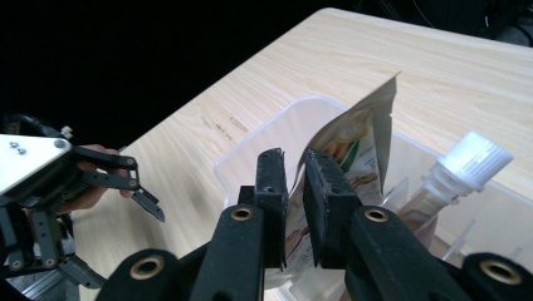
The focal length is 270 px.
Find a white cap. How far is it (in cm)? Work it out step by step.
Location: (477, 158)
Edge pixels: (458, 177), (492, 141)
Apparent span = √((492 - 458)² + (177 - 141)²) = 50 px
True span ≈ 1.8 cm
Distance from the camera = focal length · true span / apparent span = 270 · 1.8 / 50 = 9.7 cm
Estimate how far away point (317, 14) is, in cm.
55.3
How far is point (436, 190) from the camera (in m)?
0.112
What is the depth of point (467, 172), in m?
0.105
